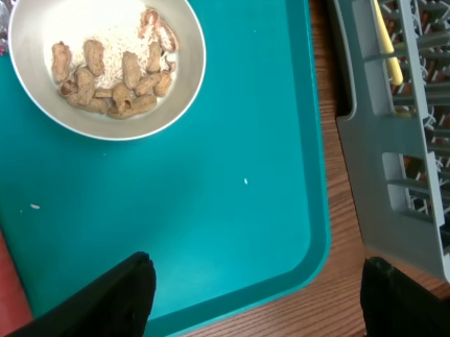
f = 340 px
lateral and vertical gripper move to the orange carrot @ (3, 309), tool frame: Left 17.7cm, down 13.0cm
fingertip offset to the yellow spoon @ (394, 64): Right 11.4cm, up 1.2cm, forward 21.7cm
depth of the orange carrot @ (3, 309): 23.3cm
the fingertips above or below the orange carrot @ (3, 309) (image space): Above
